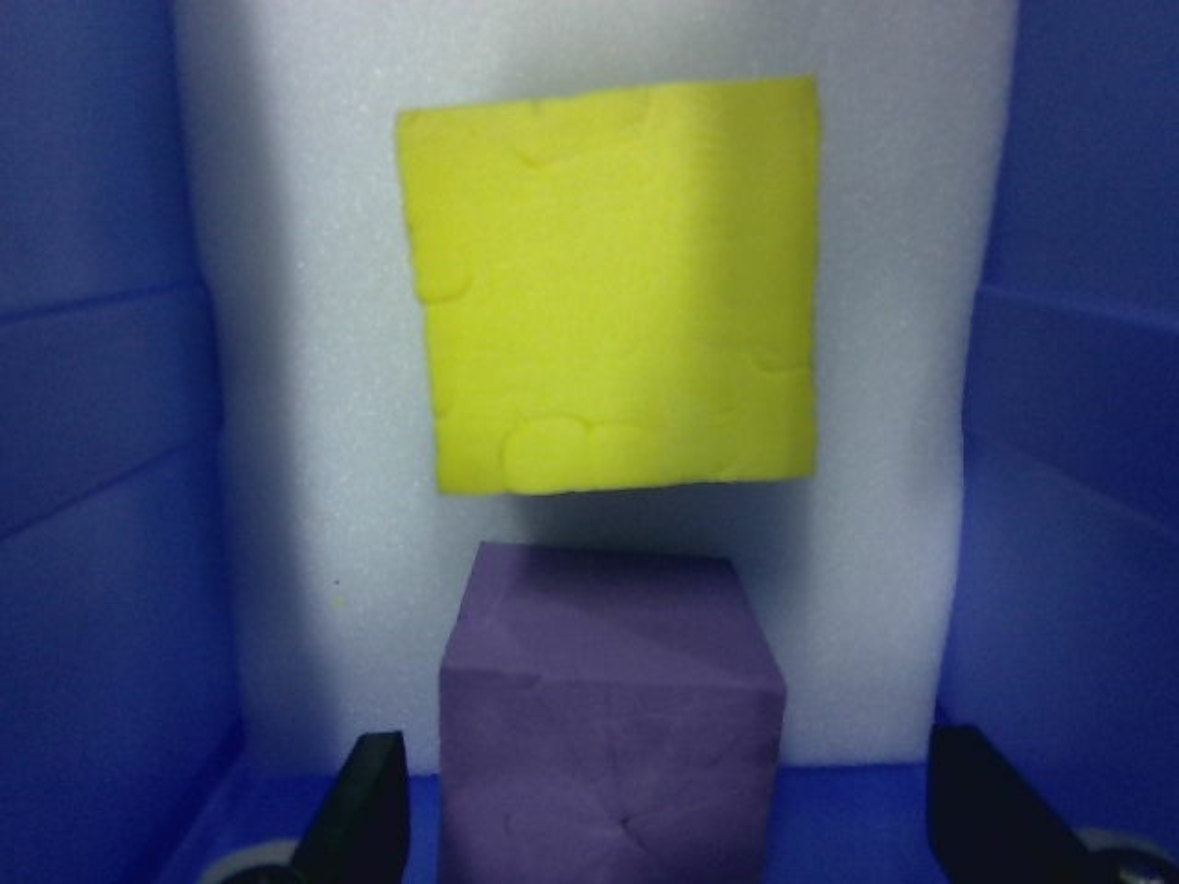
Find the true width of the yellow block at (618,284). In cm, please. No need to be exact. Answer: That'd be about 6 cm.
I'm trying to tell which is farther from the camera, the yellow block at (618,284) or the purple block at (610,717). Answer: the purple block
